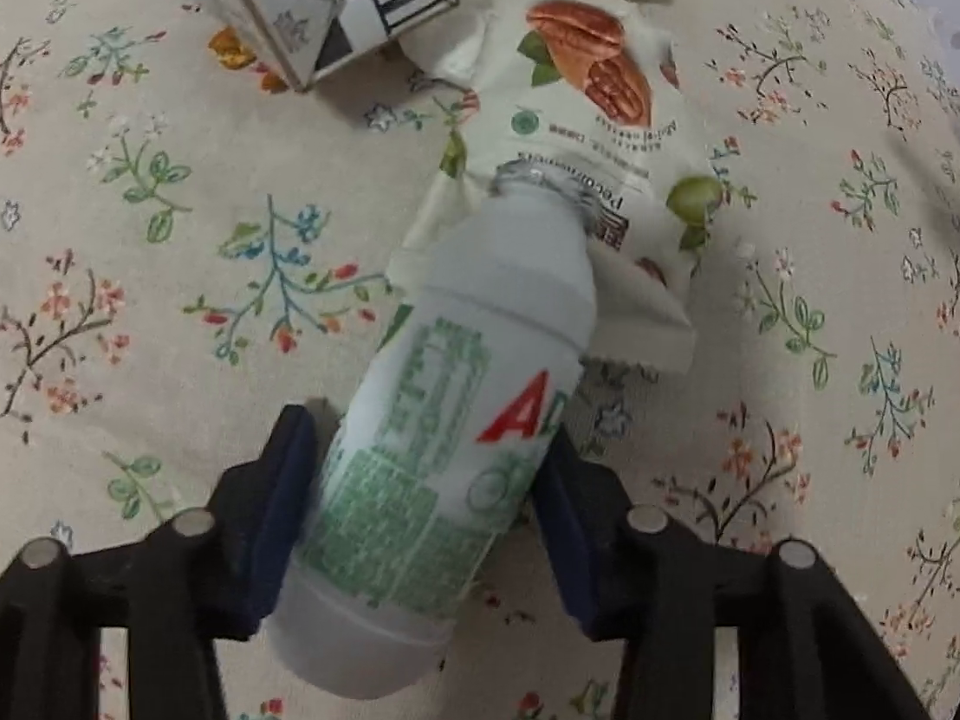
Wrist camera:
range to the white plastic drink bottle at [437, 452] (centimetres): 8.8
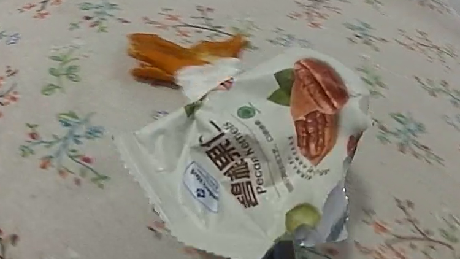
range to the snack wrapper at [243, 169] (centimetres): 13.9
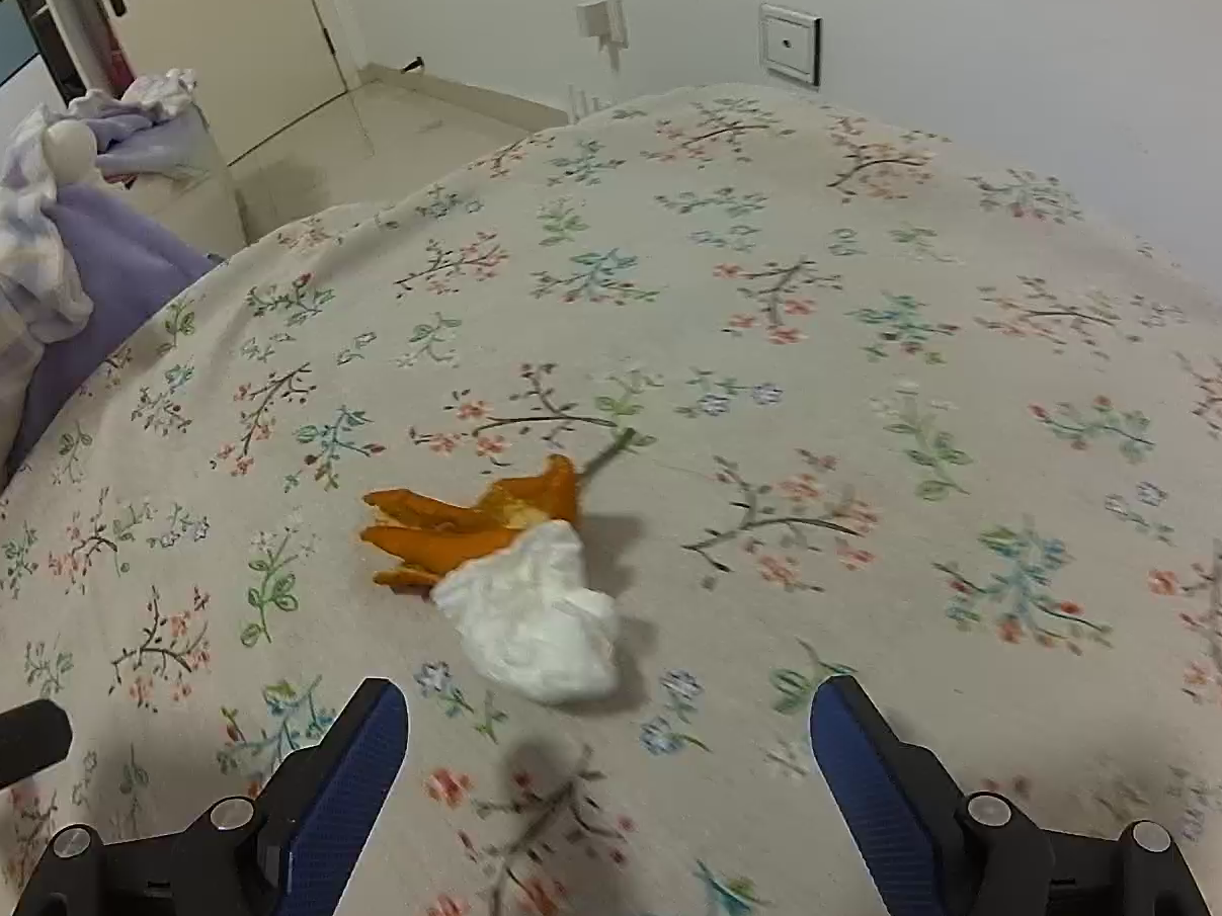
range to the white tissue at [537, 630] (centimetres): 14.1
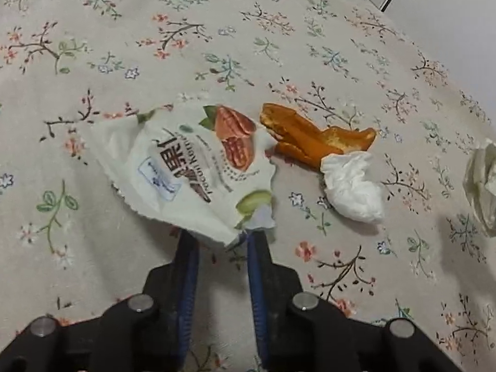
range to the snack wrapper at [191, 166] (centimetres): 13.0
